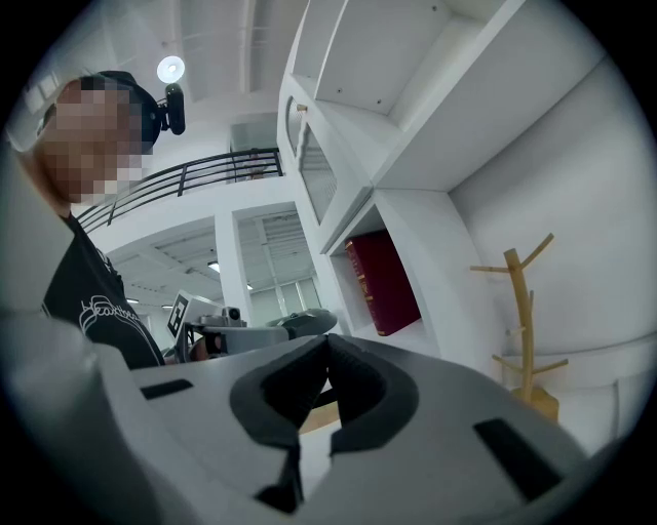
The distance between the lens and the book located at 383,279 is 0.325m.
The distance between the lens and the spot at 414,128 is 0.127m.
Between the spot at 266,170 and the spot at 452,211, the one lying at greater depth is the spot at 266,170.
Between the spot at 410,298 and the spot at 218,143, the one closer to the camera is the spot at 410,298.
Between the book located at 383,279 and the spot at 218,143, the distance is 3.969m.
